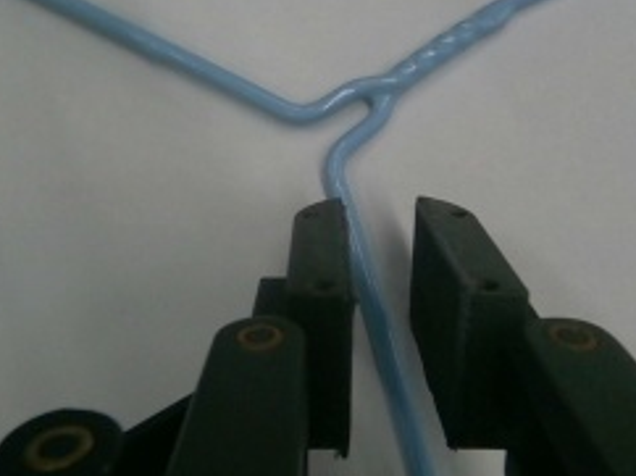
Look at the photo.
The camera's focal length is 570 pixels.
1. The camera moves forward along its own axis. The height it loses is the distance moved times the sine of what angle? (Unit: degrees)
80 degrees
